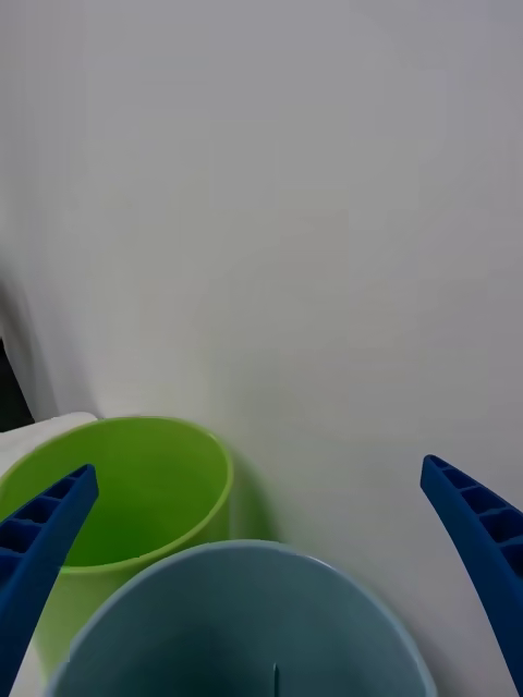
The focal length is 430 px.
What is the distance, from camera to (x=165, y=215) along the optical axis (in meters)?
0.372

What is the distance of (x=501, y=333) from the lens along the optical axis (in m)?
0.159

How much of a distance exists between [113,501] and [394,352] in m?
0.309

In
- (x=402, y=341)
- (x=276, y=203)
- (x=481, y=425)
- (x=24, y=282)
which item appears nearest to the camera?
(x=481, y=425)

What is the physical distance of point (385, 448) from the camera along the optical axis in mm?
220

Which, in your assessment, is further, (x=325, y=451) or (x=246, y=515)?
(x=246, y=515)

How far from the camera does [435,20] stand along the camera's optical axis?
154mm

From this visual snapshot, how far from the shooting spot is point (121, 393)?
617mm

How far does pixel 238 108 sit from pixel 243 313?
128 millimetres

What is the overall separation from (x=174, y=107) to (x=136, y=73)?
7.5 cm

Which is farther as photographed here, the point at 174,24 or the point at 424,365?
the point at 174,24

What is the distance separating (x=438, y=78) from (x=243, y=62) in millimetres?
132

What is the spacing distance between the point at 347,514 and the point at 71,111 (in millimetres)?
548

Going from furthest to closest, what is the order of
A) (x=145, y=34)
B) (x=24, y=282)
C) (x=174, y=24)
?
1. (x=24, y=282)
2. (x=145, y=34)
3. (x=174, y=24)

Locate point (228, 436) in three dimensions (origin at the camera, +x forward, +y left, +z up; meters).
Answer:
(0.369, 0.025, -0.072)

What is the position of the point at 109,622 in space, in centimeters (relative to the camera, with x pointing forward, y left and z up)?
(21.5, 7.5, -13.8)

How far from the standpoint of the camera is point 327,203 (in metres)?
0.216

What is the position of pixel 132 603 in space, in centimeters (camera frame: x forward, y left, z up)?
(22.7, 6.7, -13.5)

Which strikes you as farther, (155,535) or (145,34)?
(155,535)

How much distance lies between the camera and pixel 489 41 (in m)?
0.142

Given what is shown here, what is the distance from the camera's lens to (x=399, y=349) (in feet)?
0.654

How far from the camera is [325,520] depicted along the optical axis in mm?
280

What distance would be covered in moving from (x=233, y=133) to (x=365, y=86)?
10.6 centimetres
